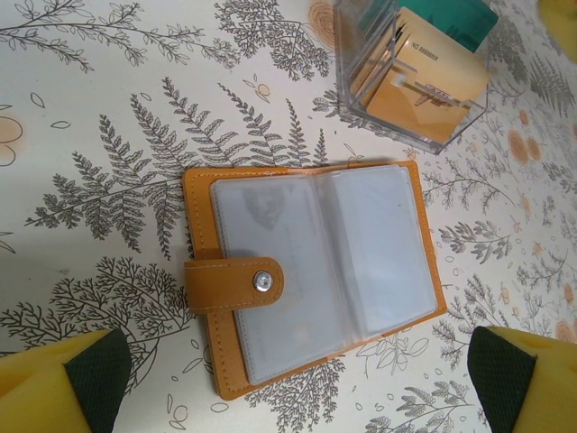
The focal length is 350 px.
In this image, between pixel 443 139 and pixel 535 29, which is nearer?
pixel 443 139

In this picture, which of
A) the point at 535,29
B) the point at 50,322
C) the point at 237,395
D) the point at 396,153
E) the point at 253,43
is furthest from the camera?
the point at 535,29

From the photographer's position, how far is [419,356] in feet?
0.732

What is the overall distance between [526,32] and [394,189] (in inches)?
17.43

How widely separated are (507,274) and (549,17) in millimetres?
203

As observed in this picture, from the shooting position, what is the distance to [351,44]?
23.9 centimetres

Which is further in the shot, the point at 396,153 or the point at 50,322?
the point at 396,153

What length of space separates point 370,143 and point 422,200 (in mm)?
53

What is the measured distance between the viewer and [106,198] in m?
0.145

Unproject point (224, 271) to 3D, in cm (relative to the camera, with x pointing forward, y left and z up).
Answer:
(14.6, 2.8, -2.2)

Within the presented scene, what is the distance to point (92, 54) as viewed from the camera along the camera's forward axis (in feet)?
0.510

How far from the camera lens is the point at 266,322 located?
0.526ft

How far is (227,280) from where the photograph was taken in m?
0.146

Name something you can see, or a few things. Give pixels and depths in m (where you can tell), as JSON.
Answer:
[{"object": "flowered tabletop", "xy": [108, 117], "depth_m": 0.153}, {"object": "clear box", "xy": [356, 104]}]

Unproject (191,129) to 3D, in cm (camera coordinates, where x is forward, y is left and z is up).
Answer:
(17.3, 4.9, 4.3)

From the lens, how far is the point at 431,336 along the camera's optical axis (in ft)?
0.767

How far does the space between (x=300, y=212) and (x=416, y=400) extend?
5.42 inches

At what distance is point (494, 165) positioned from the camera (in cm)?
33.9
